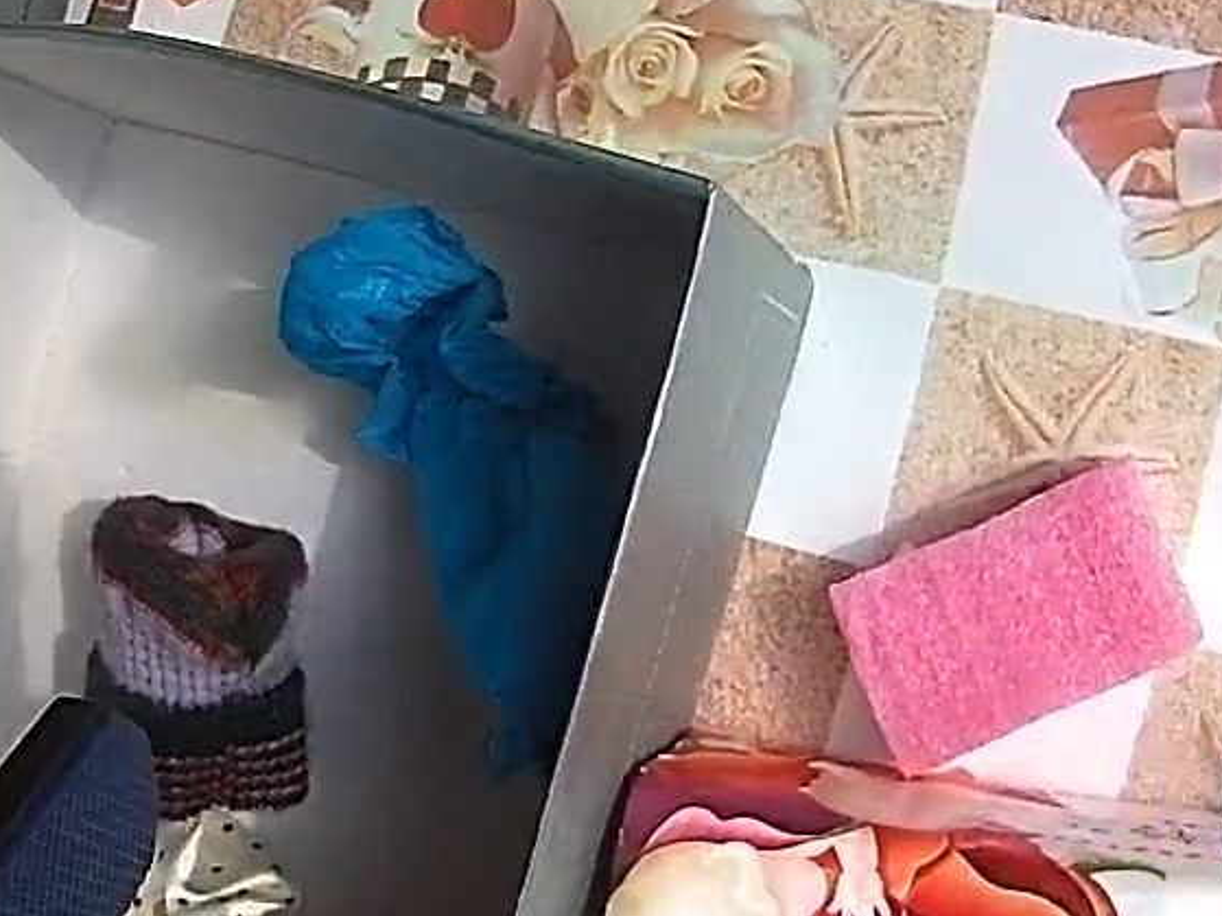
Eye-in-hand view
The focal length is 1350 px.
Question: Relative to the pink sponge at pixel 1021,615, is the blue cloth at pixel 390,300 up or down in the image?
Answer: up

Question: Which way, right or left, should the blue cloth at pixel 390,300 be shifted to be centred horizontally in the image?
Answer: right

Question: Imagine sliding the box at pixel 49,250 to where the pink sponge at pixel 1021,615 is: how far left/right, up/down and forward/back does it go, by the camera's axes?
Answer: 0.238 meters right, 0.078 meters down, 0.075 meters back

